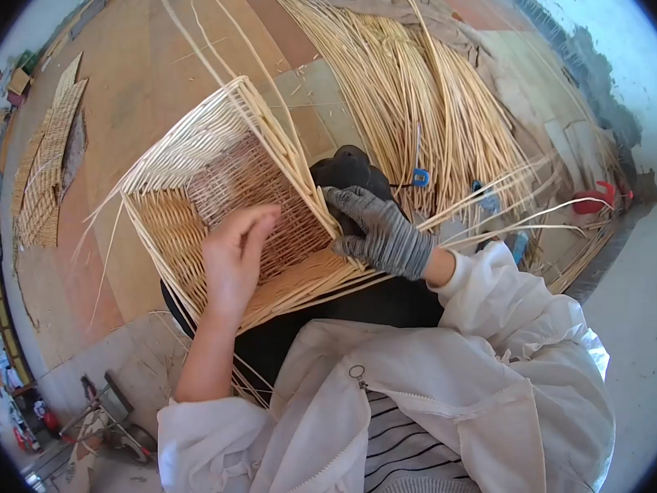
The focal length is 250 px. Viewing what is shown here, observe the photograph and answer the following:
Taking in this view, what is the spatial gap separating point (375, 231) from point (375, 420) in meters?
0.206

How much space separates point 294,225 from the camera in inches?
18.25

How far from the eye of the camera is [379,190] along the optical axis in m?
0.328

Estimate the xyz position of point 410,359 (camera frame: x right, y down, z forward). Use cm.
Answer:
(9.2, 12.8, 25.3)

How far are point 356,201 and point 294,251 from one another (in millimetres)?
236

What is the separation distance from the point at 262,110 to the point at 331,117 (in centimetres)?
65.4

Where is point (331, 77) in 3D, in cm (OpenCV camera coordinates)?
(0.9, -65.6, 81.9)

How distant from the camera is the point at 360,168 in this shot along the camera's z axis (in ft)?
1.086

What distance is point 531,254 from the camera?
795 millimetres

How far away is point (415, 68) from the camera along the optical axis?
74.1 cm

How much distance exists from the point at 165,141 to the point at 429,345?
41.2cm

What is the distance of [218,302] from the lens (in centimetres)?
23.9

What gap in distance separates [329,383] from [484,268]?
0.232 meters

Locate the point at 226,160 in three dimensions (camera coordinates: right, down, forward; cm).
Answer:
(-19.4, -16.2, 43.0)

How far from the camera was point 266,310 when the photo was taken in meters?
0.313

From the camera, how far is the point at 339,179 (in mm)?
338

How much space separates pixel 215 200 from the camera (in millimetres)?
451

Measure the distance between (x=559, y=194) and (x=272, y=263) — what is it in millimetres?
1280
